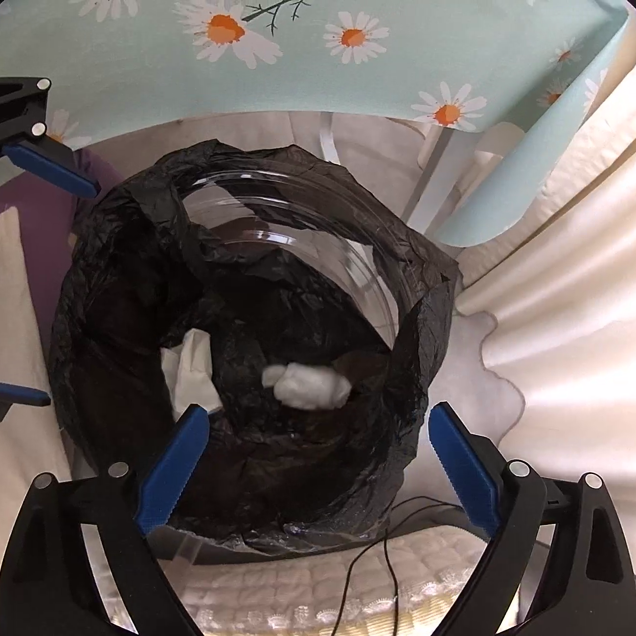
Please tell me the depth of the black trash bag as seen from the camera.
Answer: 20.4 cm.
Tell me the distance from the viewpoint to the crumpled white tissue ball.
Answer: 29.4 cm.
Planning a pinch grasp on the crumpled white tissue ball: how wide is it?
Answer: 4.6 cm.
Guess the length of the crumpled white tissue ball.
Answer: 9.1 cm.
What distance separates the flatter folded paper napkin from the camera?
Answer: 26.4 cm.
